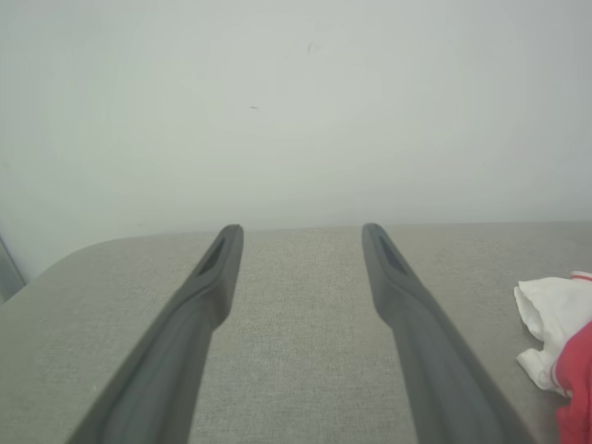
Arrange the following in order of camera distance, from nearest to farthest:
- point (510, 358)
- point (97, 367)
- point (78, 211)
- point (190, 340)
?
point (190, 340), point (510, 358), point (97, 367), point (78, 211)

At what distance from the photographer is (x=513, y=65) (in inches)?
18.62

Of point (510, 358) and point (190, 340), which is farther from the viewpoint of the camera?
point (510, 358)

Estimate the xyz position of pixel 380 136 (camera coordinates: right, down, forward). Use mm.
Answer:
(154, -156, 540)

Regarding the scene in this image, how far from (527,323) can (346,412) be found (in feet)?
0.59

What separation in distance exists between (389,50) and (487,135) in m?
0.24

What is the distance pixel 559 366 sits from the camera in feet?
0.58

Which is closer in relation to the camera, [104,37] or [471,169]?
[104,37]

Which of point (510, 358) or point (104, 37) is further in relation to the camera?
point (104, 37)

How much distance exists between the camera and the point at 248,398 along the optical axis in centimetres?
22.4

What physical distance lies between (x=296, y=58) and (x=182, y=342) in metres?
0.52

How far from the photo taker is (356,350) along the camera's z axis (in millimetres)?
250

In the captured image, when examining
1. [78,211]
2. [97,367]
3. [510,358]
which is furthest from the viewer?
[78,211]

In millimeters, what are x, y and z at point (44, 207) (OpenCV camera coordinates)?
(-530, -31, 648)

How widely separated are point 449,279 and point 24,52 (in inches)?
28.89

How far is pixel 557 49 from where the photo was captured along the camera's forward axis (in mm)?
456

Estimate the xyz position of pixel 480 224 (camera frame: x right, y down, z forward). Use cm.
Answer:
(27.0, 0.4, 42.8)

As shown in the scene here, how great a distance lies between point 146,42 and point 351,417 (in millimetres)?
583

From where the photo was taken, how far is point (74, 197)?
632 millimetres

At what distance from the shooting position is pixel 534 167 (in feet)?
1.81

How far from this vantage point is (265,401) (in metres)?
0.22

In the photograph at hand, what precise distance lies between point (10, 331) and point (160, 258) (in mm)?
161

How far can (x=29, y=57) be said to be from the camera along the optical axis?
0.50 m
